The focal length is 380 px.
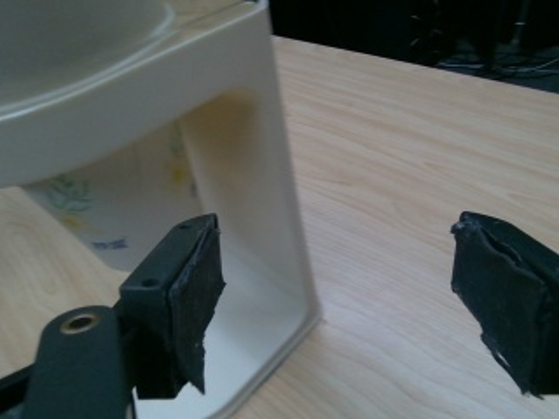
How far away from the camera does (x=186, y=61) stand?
4.54 inches

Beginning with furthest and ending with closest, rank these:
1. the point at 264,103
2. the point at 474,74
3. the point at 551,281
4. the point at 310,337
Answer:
the point at 474,74
the point at 310,337
the point at 264,103
the point at 551,281

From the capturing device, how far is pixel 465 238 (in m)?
0.090

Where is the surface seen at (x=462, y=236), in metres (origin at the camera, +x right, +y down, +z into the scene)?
(0.046, 0.007, 0.091)

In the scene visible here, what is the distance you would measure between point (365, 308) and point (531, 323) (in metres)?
0.188

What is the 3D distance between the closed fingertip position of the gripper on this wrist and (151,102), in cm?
6.6

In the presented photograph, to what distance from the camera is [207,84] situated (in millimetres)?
123

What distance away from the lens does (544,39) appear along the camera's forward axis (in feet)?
6.128

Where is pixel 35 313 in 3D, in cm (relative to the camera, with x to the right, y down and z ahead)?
(-18.1, 7.7, 29.4)

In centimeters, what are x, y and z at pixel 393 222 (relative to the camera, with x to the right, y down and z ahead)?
(9.2, 1.0, 29.9)

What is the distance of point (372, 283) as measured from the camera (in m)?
0.261

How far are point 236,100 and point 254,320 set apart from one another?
0.147 m

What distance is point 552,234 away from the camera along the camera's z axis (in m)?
0.265

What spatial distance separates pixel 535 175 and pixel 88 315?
0.354 meters

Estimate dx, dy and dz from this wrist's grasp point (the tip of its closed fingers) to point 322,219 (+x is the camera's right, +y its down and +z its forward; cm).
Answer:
(2.0, 0.2, 20.5)

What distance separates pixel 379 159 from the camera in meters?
0.361

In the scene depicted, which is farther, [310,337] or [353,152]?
[353,152]

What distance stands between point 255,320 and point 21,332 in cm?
17.5

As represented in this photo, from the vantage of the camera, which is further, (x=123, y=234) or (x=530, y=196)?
(x=530, y=196)

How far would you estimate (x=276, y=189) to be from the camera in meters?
0.172

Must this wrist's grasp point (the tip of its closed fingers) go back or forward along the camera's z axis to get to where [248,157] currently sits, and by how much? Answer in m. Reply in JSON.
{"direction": "forward", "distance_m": 0.058}

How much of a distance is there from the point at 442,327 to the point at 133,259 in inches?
7.23

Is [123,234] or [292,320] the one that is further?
[292,320]

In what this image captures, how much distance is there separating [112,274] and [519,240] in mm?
299

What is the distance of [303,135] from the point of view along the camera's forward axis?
0.412 metres

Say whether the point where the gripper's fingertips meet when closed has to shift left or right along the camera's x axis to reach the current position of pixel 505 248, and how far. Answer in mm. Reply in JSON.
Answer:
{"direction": "right", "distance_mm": 31}

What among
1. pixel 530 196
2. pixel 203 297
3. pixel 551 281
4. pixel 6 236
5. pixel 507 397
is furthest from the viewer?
pixel 6 236
